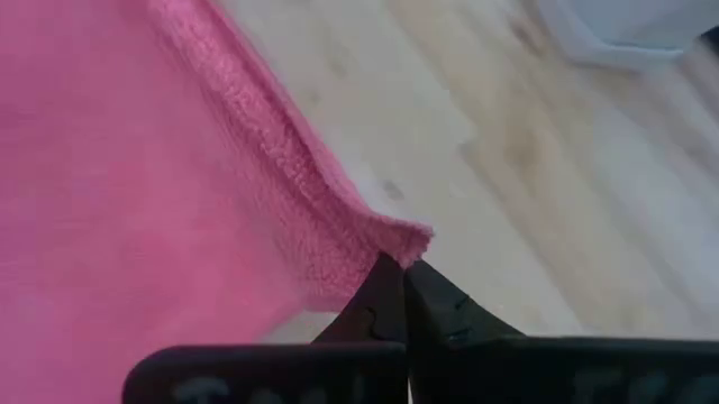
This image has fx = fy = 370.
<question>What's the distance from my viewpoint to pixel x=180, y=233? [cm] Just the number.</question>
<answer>18.1</answer>
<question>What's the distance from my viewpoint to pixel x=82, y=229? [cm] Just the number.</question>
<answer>17.7</answer>
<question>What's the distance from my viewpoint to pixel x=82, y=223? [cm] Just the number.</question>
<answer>17.7</answer>
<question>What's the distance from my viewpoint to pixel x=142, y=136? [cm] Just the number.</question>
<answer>19.0</answer>
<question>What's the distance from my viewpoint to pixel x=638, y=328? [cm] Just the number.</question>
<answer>22.8</answer>
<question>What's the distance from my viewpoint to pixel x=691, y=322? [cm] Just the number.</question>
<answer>23.5</answer>
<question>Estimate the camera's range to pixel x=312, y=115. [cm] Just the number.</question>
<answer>22.3</answer>
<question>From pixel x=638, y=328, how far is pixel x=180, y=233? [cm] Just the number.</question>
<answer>27.7</answer>
